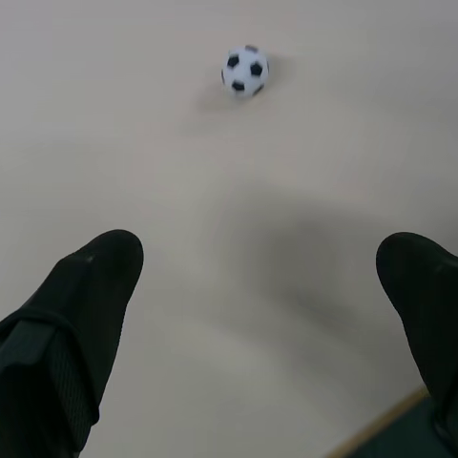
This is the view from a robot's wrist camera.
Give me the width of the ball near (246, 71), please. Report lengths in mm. 24
